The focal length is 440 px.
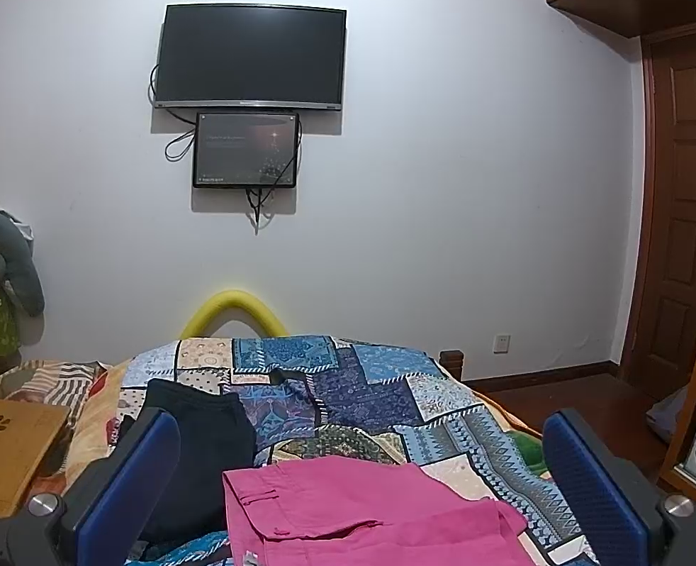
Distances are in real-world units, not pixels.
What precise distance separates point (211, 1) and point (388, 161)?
1026mm

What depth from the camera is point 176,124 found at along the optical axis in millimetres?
1544

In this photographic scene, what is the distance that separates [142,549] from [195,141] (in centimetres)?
141.2

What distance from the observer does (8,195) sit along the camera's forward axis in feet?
4.63

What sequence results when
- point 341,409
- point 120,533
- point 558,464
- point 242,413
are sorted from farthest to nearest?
1. point 341,409
2. point 242,413
3. point 558,464
4. point 120,533

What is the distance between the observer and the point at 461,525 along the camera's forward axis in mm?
443

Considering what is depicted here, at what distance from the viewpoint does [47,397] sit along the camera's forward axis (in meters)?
0.88

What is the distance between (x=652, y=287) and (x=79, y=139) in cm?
285.7

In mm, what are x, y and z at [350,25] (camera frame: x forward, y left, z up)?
(1601, -3, 1075)

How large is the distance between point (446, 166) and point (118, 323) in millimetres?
1547

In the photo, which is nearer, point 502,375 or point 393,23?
point 393,23

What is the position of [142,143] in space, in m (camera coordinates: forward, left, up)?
(1.528, 0.813, 0.550)

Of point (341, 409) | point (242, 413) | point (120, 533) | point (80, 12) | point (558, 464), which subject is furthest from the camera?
point (80, 12)

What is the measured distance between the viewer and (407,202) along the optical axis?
181.4 centimetres

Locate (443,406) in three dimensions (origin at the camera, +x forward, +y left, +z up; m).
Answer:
(0.827, -0.188, -0.245)

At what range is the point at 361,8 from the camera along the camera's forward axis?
1592 mm

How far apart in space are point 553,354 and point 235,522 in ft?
7.08

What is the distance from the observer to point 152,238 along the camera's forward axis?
1612 mm

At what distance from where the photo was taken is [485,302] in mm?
2004

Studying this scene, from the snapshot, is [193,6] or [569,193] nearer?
[193,6]

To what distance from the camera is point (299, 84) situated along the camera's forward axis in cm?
154.9

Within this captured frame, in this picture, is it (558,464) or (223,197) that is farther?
(223,197)

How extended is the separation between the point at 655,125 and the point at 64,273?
9.844ft
